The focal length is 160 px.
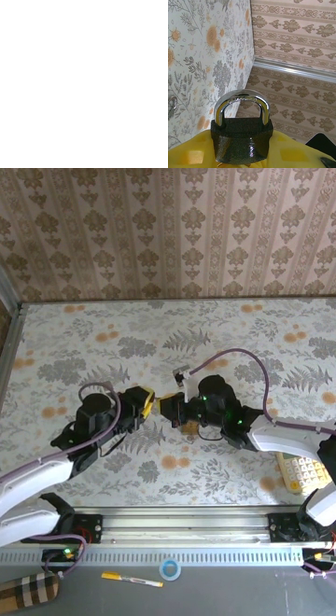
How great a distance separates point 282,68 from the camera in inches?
35.29

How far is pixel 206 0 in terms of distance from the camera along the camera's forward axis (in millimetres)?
292

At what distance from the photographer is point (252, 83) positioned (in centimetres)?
88.6

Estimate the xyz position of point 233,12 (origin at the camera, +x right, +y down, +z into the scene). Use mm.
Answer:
(-52, -204, 438)

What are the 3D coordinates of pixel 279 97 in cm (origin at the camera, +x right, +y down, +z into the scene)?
(14.5, 7.2, 84.2)

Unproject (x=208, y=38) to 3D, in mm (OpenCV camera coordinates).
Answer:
(-96, -102, 334)

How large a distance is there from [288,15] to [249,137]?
0.62 m

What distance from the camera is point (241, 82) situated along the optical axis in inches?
27.85

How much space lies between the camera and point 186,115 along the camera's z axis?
0.32 m

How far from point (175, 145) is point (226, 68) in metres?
0.26

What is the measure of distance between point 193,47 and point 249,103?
0.59 metres

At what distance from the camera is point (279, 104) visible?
82.6 centimetres

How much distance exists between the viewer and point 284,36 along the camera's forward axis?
2.337ft

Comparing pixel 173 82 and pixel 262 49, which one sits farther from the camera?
pixel 262 49

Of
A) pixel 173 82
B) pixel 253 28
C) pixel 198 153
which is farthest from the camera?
pixel 253 28

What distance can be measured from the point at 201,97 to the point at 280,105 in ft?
1.76

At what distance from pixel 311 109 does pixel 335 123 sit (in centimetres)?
12.2

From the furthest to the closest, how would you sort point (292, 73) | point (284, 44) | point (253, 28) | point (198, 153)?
point (292, 73)
point (284, 44)
point (253, 28)
point (198, 153)

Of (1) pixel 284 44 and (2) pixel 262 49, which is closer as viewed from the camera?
(1) pixel 284 44

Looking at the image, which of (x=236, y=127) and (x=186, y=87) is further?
(x=186, y=87)

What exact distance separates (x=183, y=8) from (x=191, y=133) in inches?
10.72

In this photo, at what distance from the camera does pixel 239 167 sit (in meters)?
0.10

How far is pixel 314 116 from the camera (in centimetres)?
79.0
